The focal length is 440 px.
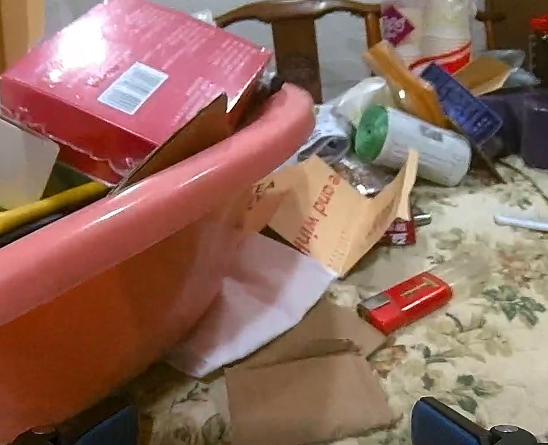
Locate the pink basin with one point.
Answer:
(26,312)

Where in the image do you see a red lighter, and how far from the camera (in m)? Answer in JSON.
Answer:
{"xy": [405, 302], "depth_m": 0.199}

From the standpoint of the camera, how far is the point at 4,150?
131 mm

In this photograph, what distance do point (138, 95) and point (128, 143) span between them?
0.02m

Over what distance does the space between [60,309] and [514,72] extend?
518 mm

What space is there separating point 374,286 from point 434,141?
15.1 cm

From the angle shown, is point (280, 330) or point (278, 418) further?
point (280, 330)

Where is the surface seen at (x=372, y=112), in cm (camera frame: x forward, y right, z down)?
(33.8, 7.7, -9.0)

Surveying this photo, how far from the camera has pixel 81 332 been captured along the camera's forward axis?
0.11 meters

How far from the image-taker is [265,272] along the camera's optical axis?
226 mm

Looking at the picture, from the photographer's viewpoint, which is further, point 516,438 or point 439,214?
point 439,214

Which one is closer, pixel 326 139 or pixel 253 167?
pixel 253 167

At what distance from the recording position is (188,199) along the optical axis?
9.9 centimetres

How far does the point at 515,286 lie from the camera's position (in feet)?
0.69

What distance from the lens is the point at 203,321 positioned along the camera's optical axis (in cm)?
19.6

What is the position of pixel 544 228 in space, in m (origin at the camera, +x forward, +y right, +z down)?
(0.263, 0.187, -0.003)

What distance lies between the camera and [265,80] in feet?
0.67

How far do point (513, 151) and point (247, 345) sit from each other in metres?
0.35

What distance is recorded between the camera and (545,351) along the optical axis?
0.540 ft
